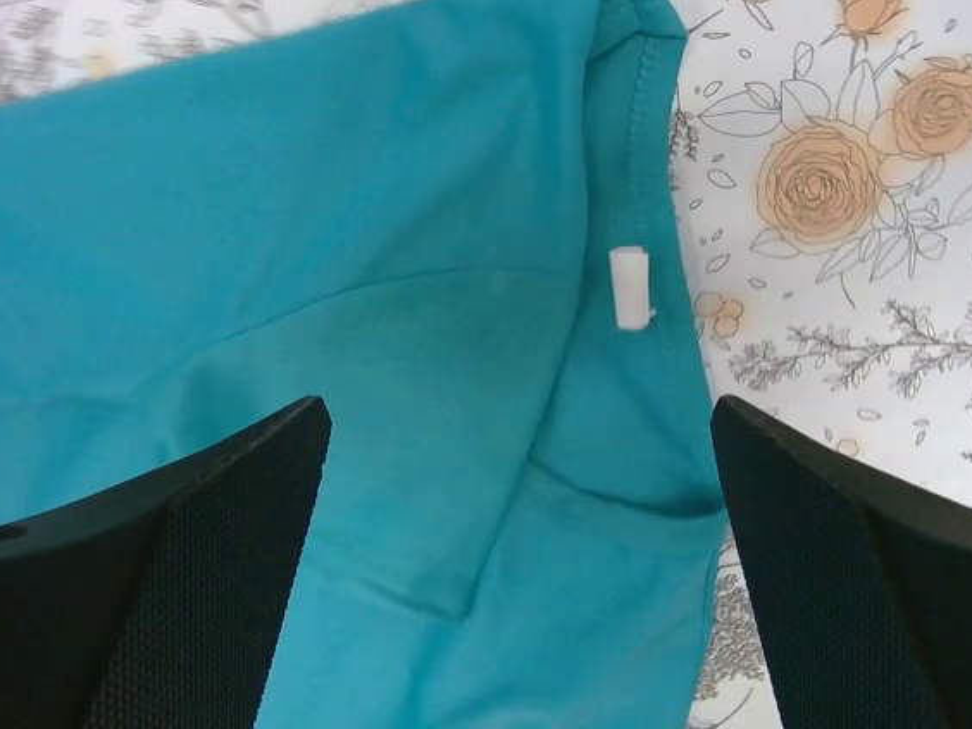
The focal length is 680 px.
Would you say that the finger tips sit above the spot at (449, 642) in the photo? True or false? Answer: True.
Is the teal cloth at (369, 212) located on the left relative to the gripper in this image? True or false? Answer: True
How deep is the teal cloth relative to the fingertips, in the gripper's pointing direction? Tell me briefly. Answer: 93 mm or so.
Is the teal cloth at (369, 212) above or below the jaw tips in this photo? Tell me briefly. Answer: In the photo, the teal cloth at (369, 212) is above the jaw tips.
